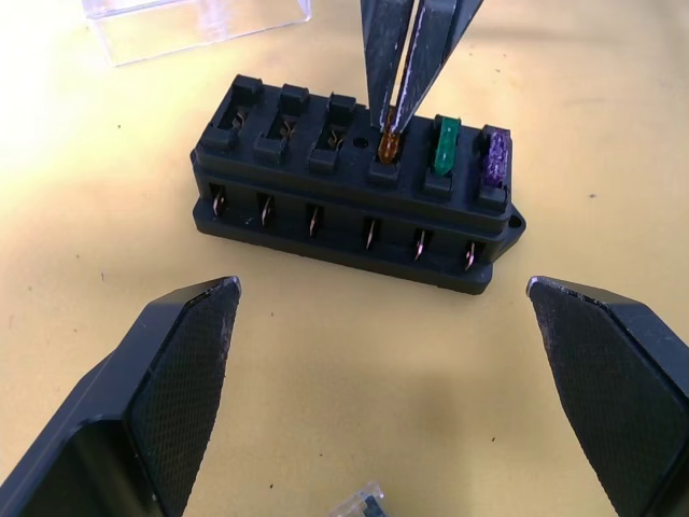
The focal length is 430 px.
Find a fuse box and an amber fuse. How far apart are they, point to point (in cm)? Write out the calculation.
Fuse box: pixel (354, 182), depth ≈ 11.5 cm
Amber fuse: pixel (389, 143), depth ≈ 11.4 cm
Difference across the image ≈ 1.4 cm
Depth difference = 11.5 - 11.4 = 0.1 cm
Straight-line distance = √(difference across the image² + depth difference²) = √(1.4² + 0.1²) = 1.4 cm
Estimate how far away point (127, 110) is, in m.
0.161
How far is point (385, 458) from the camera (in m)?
0.105
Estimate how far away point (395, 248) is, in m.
0.127
